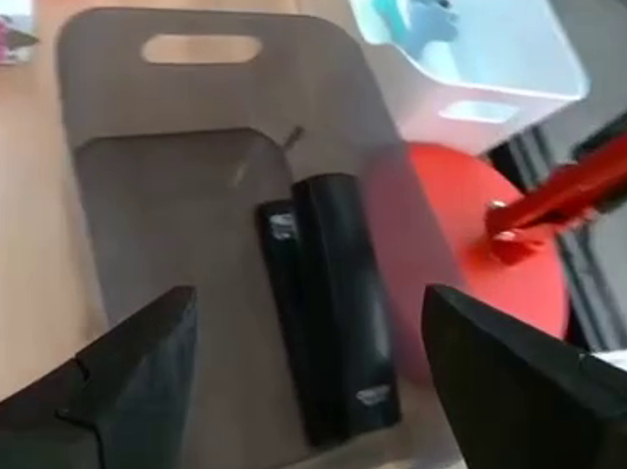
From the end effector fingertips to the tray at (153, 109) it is 19 cm.
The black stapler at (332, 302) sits 24 cm from the camera.
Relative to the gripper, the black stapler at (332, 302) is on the right.
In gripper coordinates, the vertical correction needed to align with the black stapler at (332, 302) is 6 cm down.
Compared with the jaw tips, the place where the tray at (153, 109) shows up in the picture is higher.
